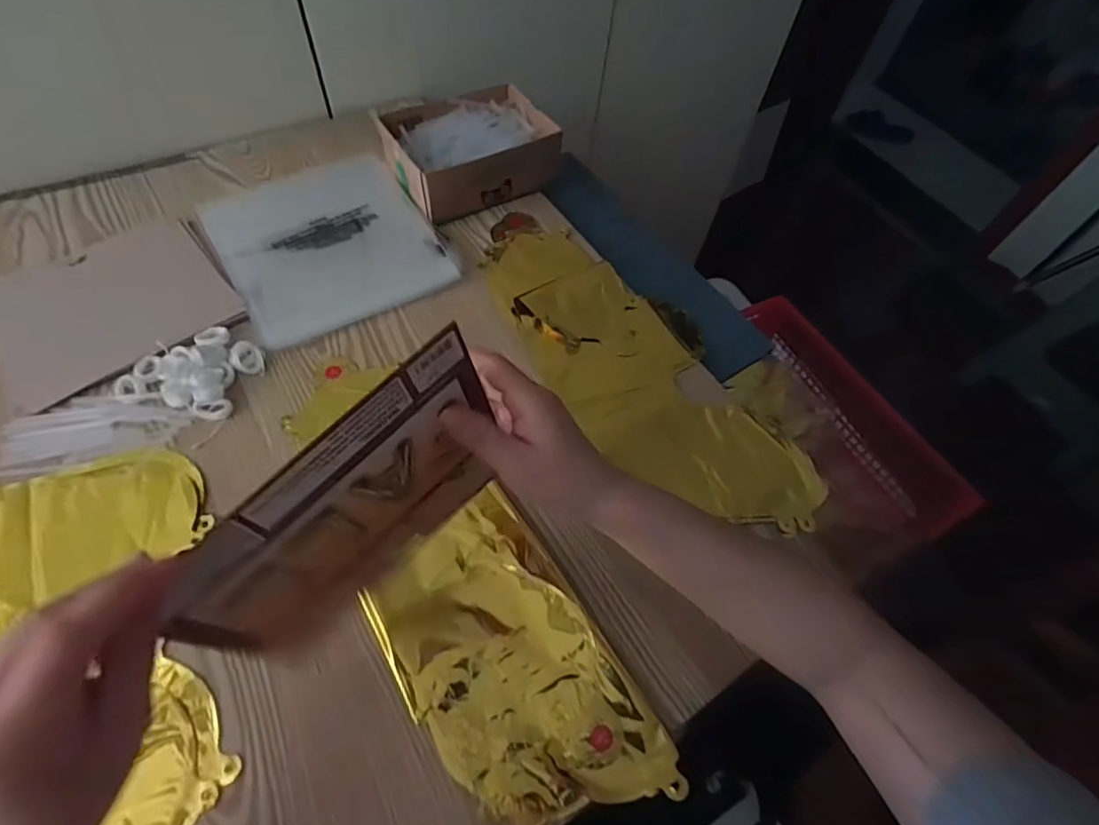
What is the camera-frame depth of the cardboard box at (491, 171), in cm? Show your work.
Edge pixels: (396, 178), (559, 126)
Actual span across the view: about 20.3 cm
Apparent span = sqrt((559 - 396)^2 + (178 - 126)^2) = 171 px
Focal length: about 550 px
Depth = focal length * actual span / apparent span = 550 * 20.3 / 171 = 65.3 cm
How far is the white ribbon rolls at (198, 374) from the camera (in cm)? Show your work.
Edge pixels: (120, 402), (251, 342)
Actual span across the view: about 13.1 cm
Apparent span = sqrt((251 - 120)^2 + (402 - 342)^2) = 144 px
Depth = focal length * actual span / apparent span = 550 * 13.1 / 144 = 50.0 cm
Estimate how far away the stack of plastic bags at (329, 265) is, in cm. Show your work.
Edge pixels: (232, 285), (419, 211)
Actual span across the view: about 22.0 cm
Apparent span = sqrt((419 - 232)^2 + (285 - 211)^2) = 201 px
Depth = focal length * actual span / apparent span = 550 * 22.0 / 201 = 60.2 cm
